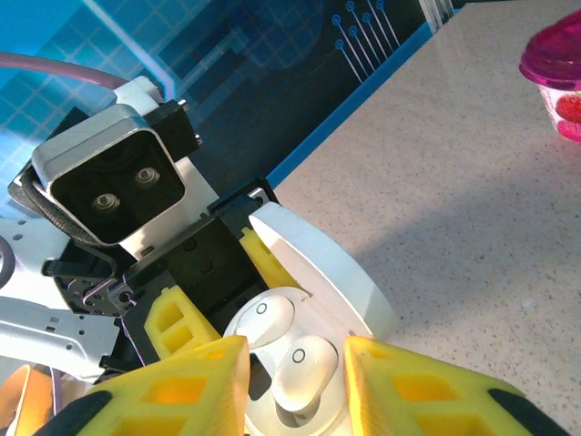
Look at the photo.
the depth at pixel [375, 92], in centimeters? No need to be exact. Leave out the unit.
69

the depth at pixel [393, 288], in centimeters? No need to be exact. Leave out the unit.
41

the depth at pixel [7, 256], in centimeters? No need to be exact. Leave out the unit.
26

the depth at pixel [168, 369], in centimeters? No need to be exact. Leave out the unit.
7

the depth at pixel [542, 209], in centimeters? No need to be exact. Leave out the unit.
36

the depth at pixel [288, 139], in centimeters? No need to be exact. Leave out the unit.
74

